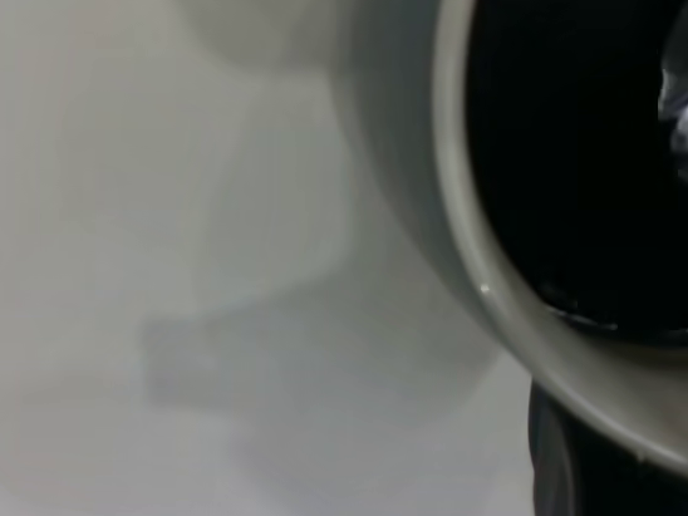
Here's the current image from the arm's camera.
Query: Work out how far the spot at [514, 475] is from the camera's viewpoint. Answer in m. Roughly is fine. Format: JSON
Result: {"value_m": 0.20}
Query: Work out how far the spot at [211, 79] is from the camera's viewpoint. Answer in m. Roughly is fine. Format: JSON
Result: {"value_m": 0.17}
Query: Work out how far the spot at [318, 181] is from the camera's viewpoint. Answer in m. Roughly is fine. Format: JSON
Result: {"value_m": 0.18}
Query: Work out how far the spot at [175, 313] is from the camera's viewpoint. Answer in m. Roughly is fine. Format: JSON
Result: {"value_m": 0.19}
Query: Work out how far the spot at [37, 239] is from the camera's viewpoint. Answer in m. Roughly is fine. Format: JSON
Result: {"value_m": 0.18}
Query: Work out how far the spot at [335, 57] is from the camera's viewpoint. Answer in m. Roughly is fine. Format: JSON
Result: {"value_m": 0.17}
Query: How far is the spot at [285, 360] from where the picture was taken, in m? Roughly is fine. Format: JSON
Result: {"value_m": 0.19}
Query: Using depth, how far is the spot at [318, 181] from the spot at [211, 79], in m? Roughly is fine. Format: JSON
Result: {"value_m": 0.03}
